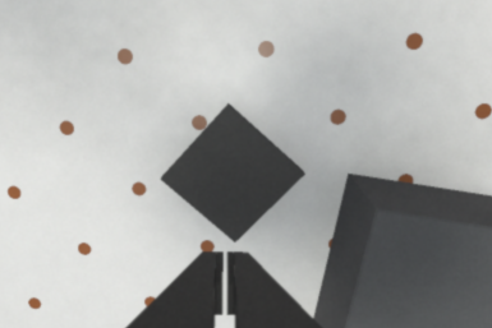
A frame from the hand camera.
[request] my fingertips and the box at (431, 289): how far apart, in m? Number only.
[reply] 0.097
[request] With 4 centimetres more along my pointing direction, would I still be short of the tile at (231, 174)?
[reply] yes
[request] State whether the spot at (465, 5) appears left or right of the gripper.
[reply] right
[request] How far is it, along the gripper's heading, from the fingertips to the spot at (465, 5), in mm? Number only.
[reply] 84
